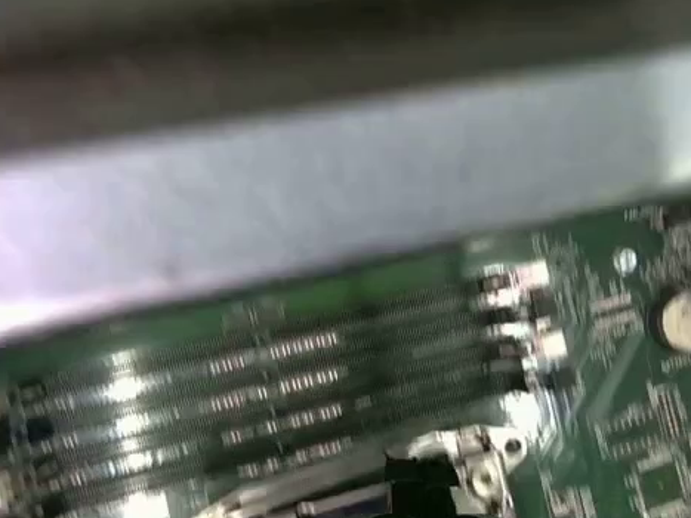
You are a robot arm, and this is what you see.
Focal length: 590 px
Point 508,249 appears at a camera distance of seven inches.
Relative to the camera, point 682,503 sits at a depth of seven inches.
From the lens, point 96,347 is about seven inches away.
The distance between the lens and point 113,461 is six inches.
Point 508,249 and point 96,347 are five inches apart.
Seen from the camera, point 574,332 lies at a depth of seven inches.
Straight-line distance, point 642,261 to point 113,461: seven inches.
